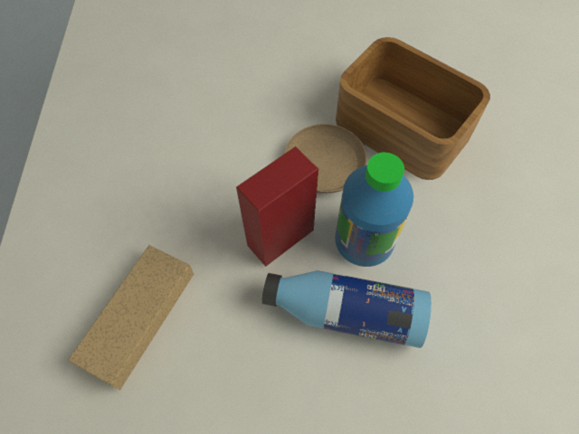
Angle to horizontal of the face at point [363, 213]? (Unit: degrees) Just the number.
56
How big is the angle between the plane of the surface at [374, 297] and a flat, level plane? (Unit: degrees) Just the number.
5
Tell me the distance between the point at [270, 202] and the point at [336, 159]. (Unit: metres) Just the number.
0.181
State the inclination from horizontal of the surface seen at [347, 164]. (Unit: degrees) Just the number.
0
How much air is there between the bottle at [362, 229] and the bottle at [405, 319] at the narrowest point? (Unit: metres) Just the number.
0.026
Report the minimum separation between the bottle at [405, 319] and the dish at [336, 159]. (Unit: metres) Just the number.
0.098
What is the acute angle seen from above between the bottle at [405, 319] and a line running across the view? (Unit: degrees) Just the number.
12
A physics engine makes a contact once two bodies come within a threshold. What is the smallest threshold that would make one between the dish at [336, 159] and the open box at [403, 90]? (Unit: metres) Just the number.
0.004
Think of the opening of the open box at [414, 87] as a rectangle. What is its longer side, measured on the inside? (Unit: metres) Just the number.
0.131
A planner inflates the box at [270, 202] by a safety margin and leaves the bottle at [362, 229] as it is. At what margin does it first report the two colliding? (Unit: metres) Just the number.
0.023
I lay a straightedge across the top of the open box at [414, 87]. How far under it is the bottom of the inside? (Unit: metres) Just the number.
0.060
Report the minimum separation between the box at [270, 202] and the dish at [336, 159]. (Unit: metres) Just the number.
0.025
